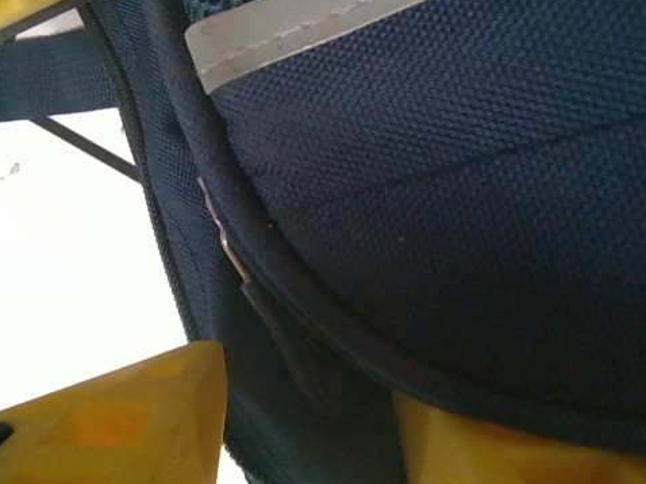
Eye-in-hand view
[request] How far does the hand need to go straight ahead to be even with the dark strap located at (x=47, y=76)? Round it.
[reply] 8 centimeters
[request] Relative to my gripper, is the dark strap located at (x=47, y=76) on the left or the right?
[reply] left
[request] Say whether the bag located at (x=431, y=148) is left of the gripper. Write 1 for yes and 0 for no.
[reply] 0
